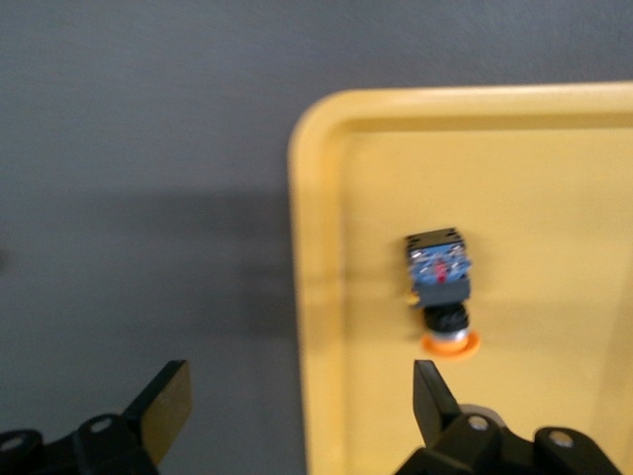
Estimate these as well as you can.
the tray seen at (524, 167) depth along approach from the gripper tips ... 7.5 centimetres
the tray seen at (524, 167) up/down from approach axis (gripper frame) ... 9.4 centimetres up
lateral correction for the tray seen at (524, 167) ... 13.5 centimetres to the right
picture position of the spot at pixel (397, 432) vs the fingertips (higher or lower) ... lower
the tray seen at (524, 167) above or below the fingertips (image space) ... above
